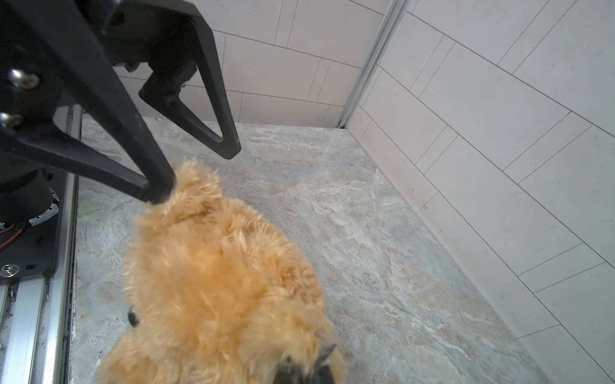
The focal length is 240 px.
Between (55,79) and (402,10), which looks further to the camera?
(402,10)

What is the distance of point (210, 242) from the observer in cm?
11.1

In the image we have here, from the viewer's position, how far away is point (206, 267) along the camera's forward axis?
104mm

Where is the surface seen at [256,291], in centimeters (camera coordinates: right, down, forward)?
(-2.2, 4.0, 9.8)

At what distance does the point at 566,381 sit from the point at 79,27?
0.789 meters

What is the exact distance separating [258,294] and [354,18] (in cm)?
77.0

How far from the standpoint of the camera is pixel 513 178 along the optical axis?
0.518 meters

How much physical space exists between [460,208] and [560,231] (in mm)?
171

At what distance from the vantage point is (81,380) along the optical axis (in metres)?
0.226

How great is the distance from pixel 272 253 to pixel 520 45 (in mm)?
653

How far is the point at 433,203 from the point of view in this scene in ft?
2.148

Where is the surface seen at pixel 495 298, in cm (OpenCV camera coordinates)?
(42.7, 22.9, 54.4)

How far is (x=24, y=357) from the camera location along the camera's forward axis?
0.222 metres

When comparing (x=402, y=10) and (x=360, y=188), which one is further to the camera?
(x=402, y=10)

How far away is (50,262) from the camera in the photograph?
0.907 ft

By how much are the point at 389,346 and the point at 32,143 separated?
1.494 ft

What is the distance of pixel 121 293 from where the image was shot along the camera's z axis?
291 mm

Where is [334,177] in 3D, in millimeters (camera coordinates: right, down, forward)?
(69, -32, 639)

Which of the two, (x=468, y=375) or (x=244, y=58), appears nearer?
(x=468, y=375)

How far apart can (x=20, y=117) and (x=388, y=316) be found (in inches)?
18.71

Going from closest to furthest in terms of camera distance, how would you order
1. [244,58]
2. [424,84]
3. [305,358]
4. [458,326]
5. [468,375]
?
[305,358] < [468,375] < [458,326] < [244,58] < [424,84]

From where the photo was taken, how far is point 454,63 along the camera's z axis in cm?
60.3

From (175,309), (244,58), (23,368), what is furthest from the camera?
(244,58)
